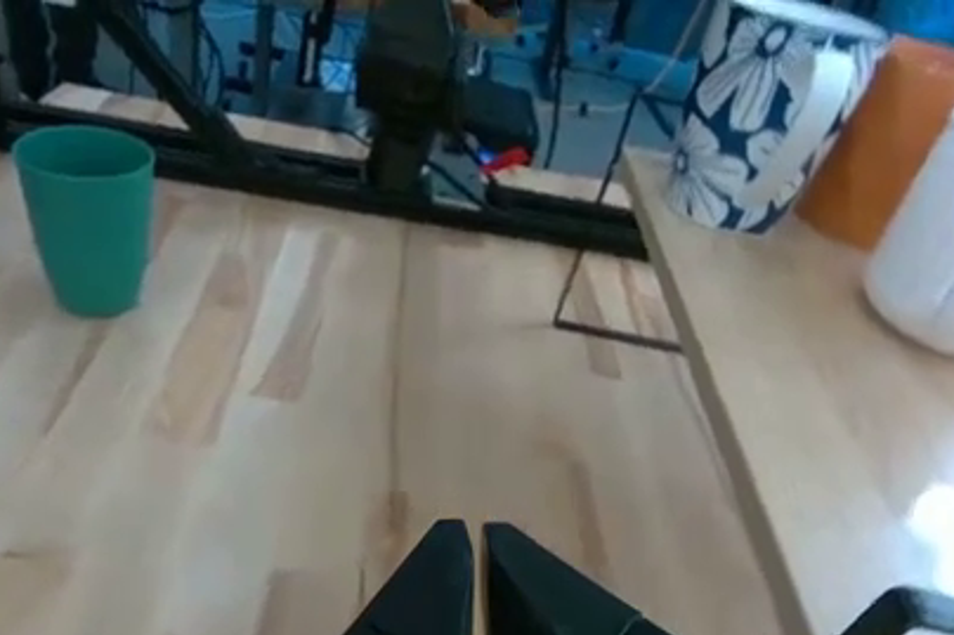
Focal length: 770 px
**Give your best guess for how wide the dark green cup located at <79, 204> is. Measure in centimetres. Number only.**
6.7

